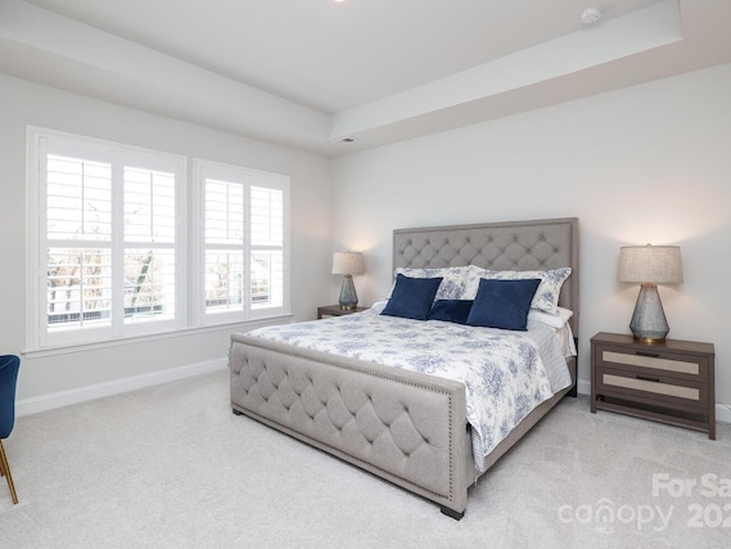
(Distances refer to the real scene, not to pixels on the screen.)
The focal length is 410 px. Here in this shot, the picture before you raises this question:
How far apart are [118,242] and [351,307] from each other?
255cm

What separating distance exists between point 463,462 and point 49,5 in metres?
3.78

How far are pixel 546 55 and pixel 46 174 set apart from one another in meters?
4.06

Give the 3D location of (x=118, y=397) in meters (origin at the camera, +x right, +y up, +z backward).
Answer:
(-2.16, -1.08, -3.65)

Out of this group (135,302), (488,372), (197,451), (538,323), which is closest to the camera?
(488,372)

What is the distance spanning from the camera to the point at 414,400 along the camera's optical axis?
2060 mm

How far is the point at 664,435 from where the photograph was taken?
109 inches

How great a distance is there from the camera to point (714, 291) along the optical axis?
3035 millimetres

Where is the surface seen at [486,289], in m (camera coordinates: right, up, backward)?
(1.01, -0.13, -3.42)

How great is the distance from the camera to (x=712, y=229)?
3038 mm

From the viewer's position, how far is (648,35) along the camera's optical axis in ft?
9.01

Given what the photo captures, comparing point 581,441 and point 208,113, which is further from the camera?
point 208,113

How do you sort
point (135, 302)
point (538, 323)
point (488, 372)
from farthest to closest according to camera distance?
point (135, 302)
point (538, 323)
point (488, 372)

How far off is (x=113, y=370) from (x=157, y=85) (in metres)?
2.50

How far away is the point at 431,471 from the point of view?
2.00 meters

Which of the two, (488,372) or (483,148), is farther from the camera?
(483,148)

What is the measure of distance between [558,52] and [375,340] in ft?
8.48

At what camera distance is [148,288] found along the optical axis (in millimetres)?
3948

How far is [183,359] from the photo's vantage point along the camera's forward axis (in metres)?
4.24

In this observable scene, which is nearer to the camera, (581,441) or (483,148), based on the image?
(581,441)

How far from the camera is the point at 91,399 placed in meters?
3.60

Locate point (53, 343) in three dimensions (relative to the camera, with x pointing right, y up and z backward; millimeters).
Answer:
(-2538, -565, -3402)

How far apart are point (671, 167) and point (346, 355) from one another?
294 cm
